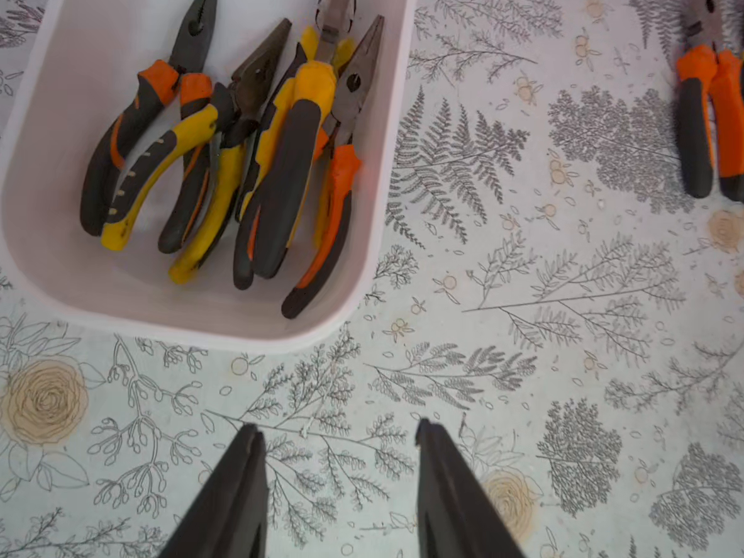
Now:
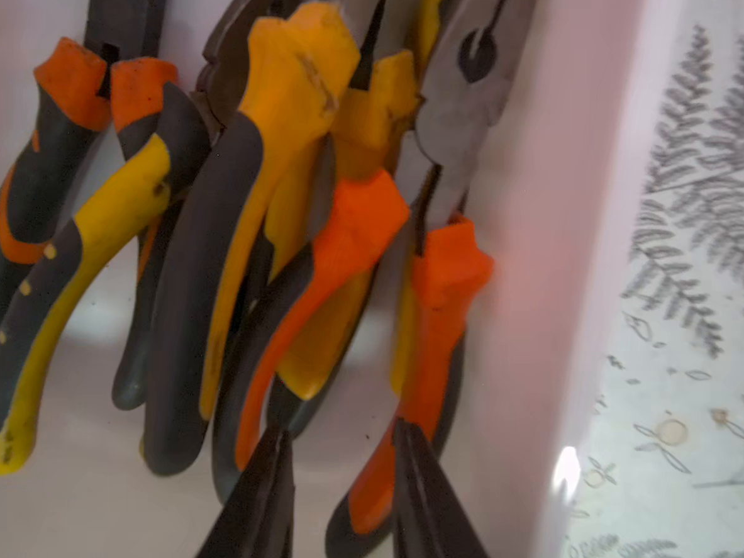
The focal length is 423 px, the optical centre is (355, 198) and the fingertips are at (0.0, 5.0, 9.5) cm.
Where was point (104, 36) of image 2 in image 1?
[179, 62]
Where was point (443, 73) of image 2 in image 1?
[342, 88]
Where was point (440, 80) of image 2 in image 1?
[341, 90]
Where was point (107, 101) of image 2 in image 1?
[175, 91]
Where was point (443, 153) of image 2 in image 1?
[341, 117]
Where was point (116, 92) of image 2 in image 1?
[184, 86]
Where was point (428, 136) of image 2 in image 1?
[336, 110]
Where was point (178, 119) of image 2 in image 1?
[223, 99]
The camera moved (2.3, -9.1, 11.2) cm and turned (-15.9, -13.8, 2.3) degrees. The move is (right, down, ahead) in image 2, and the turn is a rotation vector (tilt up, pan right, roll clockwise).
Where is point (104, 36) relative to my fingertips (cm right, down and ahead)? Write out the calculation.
Match in image 1: (179, 62)
Lens distortion: small
With the camera's turn undone = (179, 62) rotated by (15.9, 13.8, -2.3) degrees = (267, -62)
Disparity in x = 267 − 104 = 163 px
Pixels from centre = 267 − 355 = -88 px
Depth = (focal length × move right − pixels from centre × move ahead) ÷ disparity = (423 × 2.3 − (-88) × 11.2) ÷ 163 = (972.9 − (-985.6)) ÷ 163 = 1958.5 ÷ 163 = 12.0 cm
Right of the camera ≈ -7.1 cm
Down from the camera ≈ -4.3 cm
From the fingertips = (right, down, depth) − fingertips = (-7.1, -4.3, 12.0) − (0.0, 5.0, 9.5) = (-7.1, -9.3, 2.5) cm
Between the fingers? no
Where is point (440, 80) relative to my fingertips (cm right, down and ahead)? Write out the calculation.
Match in image 1: (341, 90)
Lens distortion: small, but non-square pixels can throw off triangulation
Depth by eye ≈ 9.1 cm
Right of the camera = (x − centre x) × depth ÷ focal length = (440 − 355) × 9.1 ÷ 423 = 1.8 cm
Down from the camera = (y − centre y) × depth ÷ focal length = (80 − 198) × 9.1 ÷ 423 = -2.5 cm
From the fingertips = (right, down, depth) − fingertips = (1.8, -2.5, 9.1) − (0.0, 5.0, 9.5) = (1.8, -7.5, -0.4) cm
Between the fingers? no
